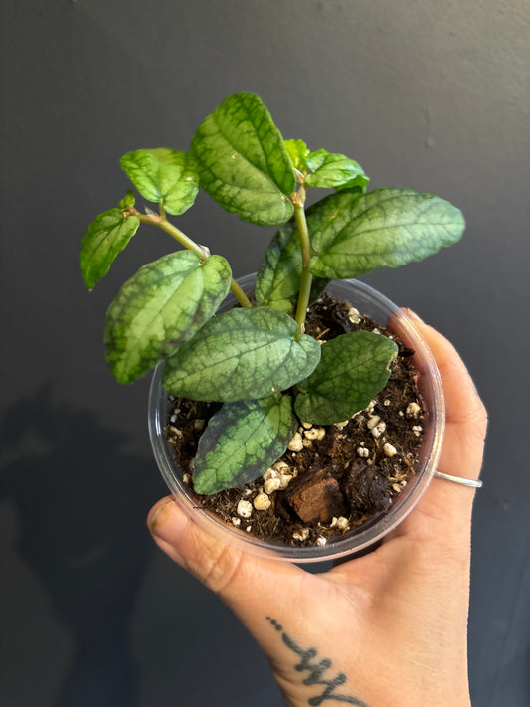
I'm curious how wide the green leaf located at column 242, row 357 is. Give it in inches. Number only.
=> 1.1
Can the hand, opened 2 in, get around the clear plastic pot?
=> No.
Say how far the green leaf located at column 242, row 357 is from the silver ring located at column 459, row 480. Give it in inches. Number only.
=> 4.6
Would you say the potted plant is wider than 8 in?
=> No.
